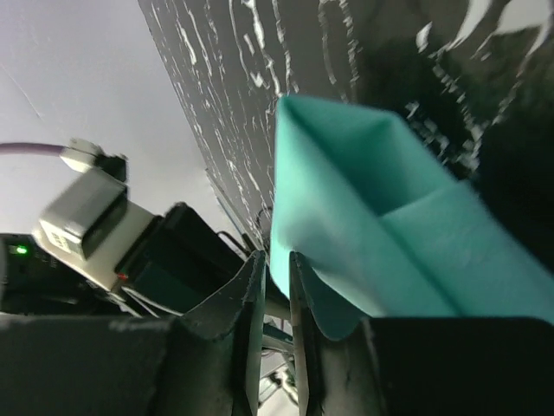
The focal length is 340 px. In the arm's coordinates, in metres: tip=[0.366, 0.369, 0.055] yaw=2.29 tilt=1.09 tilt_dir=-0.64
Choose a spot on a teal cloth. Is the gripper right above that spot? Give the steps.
Teal cloth: pixel (399, 236)
Spot straight below the gripper: (358, 214)
Gap right in the image ≈ 0.032 m
Gap up in the image ≈ 0.060 m, ignoring height (the point only appears below the landing spot because of the viewpoint)
Image right, in the arm's axes = (cos(yaw), sin(yaw)) = (cos(2.29), sin(2.29)) = (-0.659, 0.752)
Image up, in the arm's axes = (-sin(yaw), cos(yaw)) = (-0.752, -0.659)
Move = gap right × image right + gap up × image up = 0.032 × (-0.659, 0.752) + 0.060 × (-0.752, -0.659) = (-0.066, -0.015) m
New position = tip + move = (0.366, 0.369) + (-0.066, -0.015) = (0.300, 0.354) m
Distance to move = √((-0.066)² + (-0.015)²) = 0.068 m
Lined up (within 0.02 m)? 0.068 ≥ 0.02, so no
